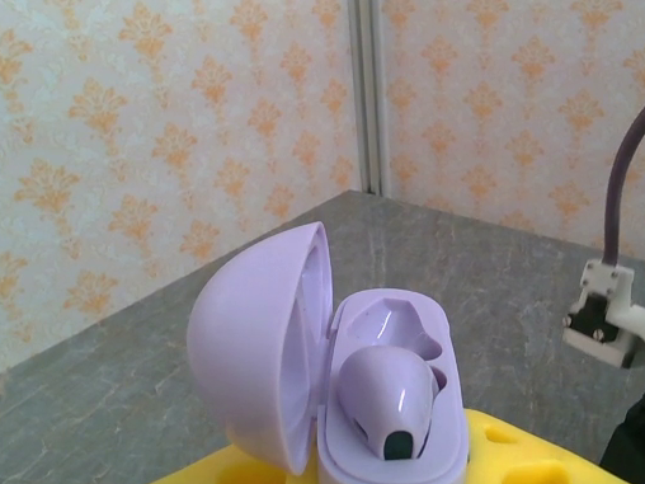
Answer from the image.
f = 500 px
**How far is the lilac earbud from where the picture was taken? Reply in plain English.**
0.061m or so.

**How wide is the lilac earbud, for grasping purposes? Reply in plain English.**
About 0.013m, judging by the image.

